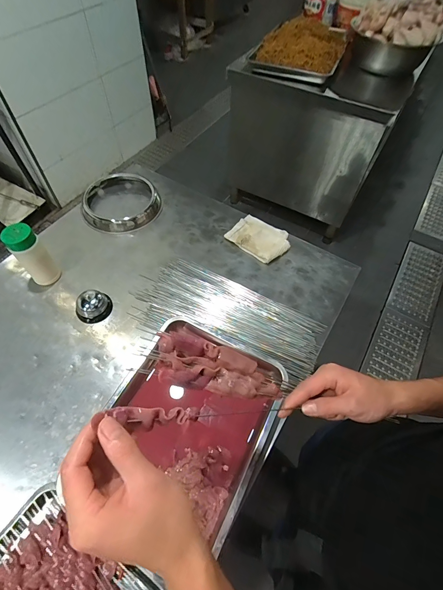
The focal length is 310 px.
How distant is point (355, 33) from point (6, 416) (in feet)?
6.93

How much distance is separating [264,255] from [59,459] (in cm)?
63.4

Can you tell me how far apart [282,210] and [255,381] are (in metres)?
1.72

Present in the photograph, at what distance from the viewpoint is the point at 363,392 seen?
13.98 inches

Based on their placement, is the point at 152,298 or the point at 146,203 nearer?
the point at 152,298

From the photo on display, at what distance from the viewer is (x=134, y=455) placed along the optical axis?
0.24m

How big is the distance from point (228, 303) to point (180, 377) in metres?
0.41

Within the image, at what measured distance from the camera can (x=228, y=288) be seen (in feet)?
2.53

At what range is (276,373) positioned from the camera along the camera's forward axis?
24.82 inches

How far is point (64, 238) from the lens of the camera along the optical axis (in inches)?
33.08

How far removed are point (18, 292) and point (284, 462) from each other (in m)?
1.08

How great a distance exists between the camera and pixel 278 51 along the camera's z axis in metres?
1.41

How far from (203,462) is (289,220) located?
166.4cm

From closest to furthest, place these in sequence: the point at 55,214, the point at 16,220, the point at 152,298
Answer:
the point at 152,298, the point at 16,220, the point at 55,214

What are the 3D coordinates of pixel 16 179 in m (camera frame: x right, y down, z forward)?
(-1.317, -0.740, 1.973)

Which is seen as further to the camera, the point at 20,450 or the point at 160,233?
the point at 160,233

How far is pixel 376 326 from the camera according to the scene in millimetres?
1651

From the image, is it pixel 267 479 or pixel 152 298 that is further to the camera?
pixel 267 479

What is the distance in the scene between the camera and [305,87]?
138.1cm

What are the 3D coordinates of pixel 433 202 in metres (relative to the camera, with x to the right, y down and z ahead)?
(1.496, -0.653, 2.169)

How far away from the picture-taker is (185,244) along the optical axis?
0.85m

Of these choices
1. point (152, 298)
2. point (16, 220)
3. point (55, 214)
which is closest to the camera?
point (152, 298)

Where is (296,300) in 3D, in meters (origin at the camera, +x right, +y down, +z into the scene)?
(0.188, 0.015, 0.766)
